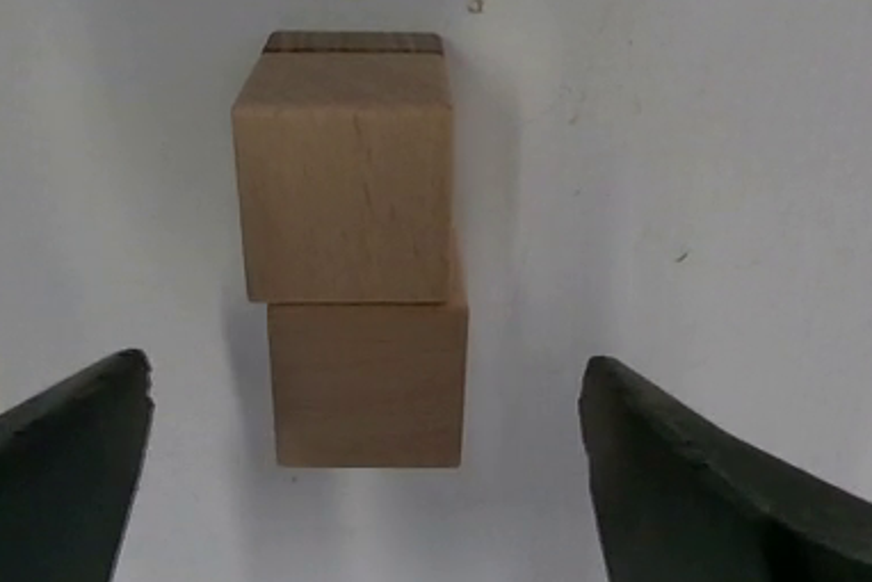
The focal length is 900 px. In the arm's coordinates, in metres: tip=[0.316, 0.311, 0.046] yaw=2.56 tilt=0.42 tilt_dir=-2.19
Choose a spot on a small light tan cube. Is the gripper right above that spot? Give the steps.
Small light tan cube: pixel (343, 112)
Going straight down, the gripper lands at: (363, 373)
Error right in the image ≈ -0.002 m
Error up in the image ≈ 0.048 m
Image right, in the arm's axes = (cos(yaw), sin(yaw)) = (cos(2.56), sin(2.56)) = (-0.836, 0.549)
Image up, in the arm's axes = (-sin(yaw), cos(yaw)) = (-0.549, -0.836)
Move = error right × image right + error up × image up = -0.002 × (-0.836, 0.549) + 0.048 × (-0.549, -0.836) = (-0.025, -0.041) m
New position = tip + move = (0.316, 0.311) + (-0.025, -0.041) = (0.291, 0.270) m
Length of the move = √((-0.025)² + (-0.041)²) = 0.048 m
Lined up (within 0.02 m)? 0.048 ≥ 0.02, so no
